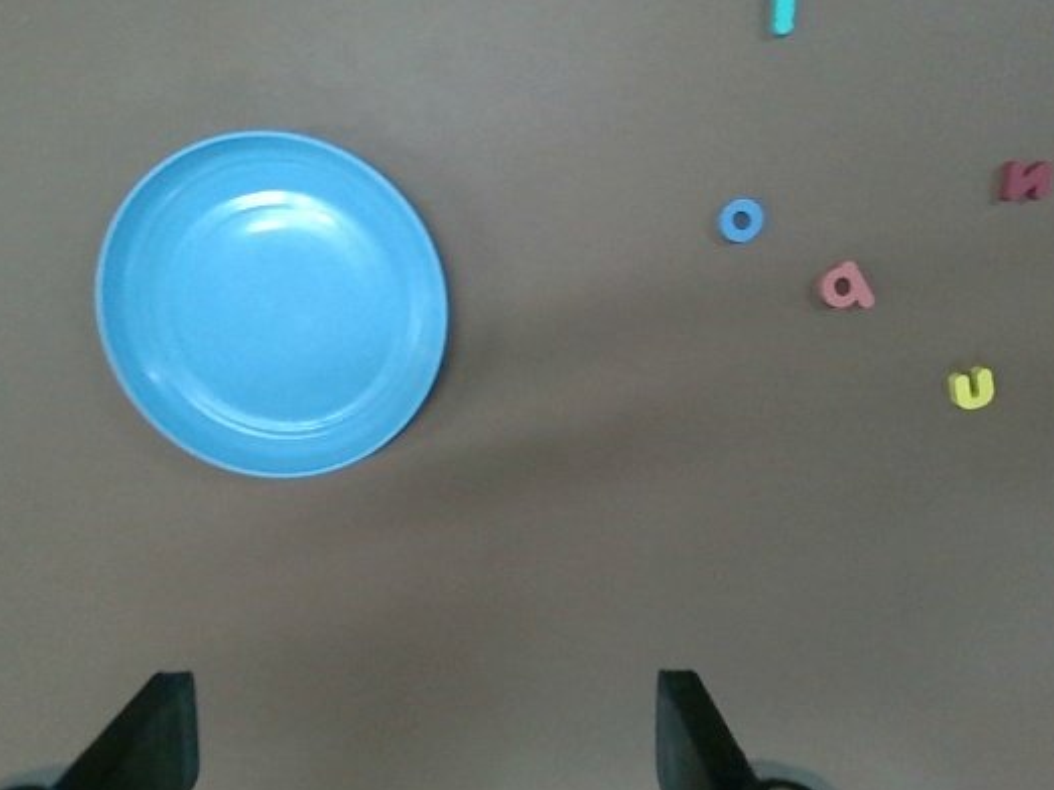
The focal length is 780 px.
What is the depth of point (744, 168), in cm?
45.0
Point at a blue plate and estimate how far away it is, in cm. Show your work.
Position in the image: (273, 303)
Opposite edges: (97, 304), (446, 304)
Span in the image = 446 - 97 = 349 px
True span ≈ 19.7 cm
Distance = focal length * true span / span in the image = 780 * 19.7 / 349 = 44.0 cm
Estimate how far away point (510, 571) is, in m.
0.510
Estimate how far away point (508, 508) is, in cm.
49.9
